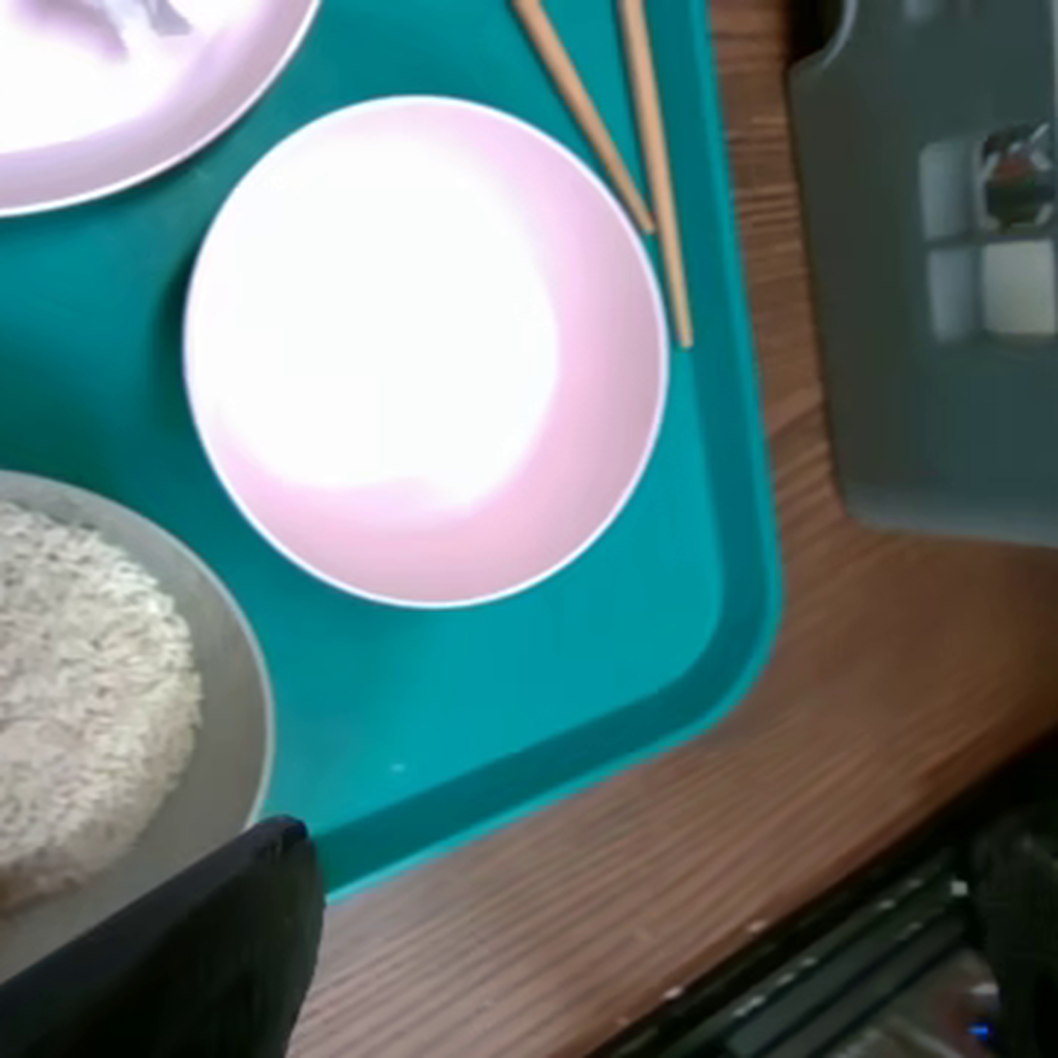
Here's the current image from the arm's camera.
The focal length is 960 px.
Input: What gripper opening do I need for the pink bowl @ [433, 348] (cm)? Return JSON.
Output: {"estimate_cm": 11.8}
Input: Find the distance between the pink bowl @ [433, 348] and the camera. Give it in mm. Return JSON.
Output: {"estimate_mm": 265}
